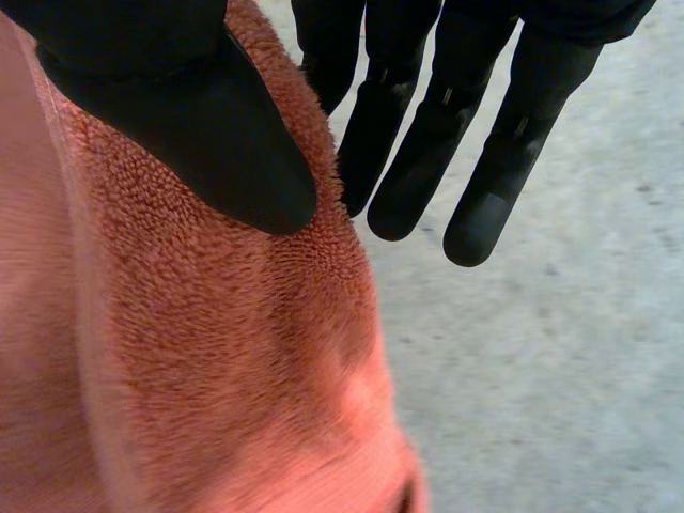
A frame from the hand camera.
- What depth would a depth sensor at the camera report for the surface at <515, 348>? Give it in inches. Digits only.
= 21.0
- Let me know the depth of the surface at <500, 333>. Give it in inches. Digits only.
= 21.1
- For the surface at <631, 79> and the surface at <659, 406>, how much farther from the camera is the first? Give it in inches. Digits only.
= 3.3
- I'd like the distance from the camera to the surface at <574, 206>. Give it in inches. Digits only.
= 22.5
- I'd like the distance from the camera to the surface at <587, 452>. Give it in inches. Digits only.
= 20.2
- I want to know how far the surface at <587, 250> is from the camera. Give it in inches. Digits only.
= 22.1
- What's the spatial distance between the surface at <587, 452> and the surface at <515, 348>? Give it in inches. Digits only.
= 5.9
- Judging from the image, how far is the surface at <631, 79> from the surface at <587, 250>? Give it in inches. Digits only.
= 10.8
